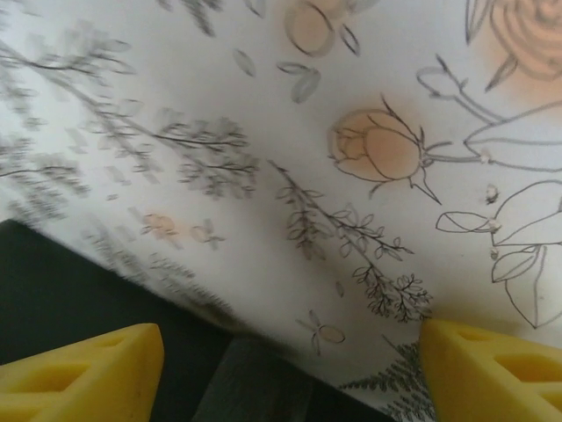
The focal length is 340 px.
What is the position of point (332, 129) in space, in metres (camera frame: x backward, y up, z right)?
(-0.072, 0.017, 0.010)

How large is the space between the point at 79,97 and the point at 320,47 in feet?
0.215

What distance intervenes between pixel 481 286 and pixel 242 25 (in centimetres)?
7.9

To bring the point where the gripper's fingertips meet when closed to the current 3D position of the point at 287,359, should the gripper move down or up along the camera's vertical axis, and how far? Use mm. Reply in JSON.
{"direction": "down", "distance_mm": 20}

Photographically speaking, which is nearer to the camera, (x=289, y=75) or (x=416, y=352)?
(x=289, y=75)

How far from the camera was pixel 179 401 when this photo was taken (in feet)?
0.354

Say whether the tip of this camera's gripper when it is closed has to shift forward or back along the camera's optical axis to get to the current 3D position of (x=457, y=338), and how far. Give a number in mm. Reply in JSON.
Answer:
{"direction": "back", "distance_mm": 17}

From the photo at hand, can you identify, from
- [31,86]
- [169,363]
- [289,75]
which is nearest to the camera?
[289,75]

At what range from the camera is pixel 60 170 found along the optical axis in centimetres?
10.8

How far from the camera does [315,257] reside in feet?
0.307

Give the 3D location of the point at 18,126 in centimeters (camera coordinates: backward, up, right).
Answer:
(-10.3, 2.6, -8.1)

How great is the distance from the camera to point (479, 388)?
0.065 metres

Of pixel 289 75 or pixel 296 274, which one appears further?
pixel 296 274

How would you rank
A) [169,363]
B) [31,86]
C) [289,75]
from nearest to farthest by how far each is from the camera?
[289,75] → [31,86] → [169,363]

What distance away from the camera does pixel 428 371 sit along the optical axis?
88mm

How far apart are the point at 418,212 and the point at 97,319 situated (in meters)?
0.109

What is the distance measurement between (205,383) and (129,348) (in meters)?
0.048

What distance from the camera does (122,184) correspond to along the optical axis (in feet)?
0.335

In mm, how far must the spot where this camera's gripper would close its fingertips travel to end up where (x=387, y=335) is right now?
30

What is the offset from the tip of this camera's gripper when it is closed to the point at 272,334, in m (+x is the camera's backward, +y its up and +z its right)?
(-0.027, -0.009, -0.006)

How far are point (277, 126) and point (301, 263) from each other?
4.0 centimetres

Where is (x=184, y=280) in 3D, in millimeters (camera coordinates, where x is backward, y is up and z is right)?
(-119, -24, -35)

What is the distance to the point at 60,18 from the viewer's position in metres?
0.078

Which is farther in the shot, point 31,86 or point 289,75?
point 31,86

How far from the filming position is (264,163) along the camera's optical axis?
8.2 centimetres

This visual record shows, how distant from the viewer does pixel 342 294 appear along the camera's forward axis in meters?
0.098

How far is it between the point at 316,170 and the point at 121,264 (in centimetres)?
8.8
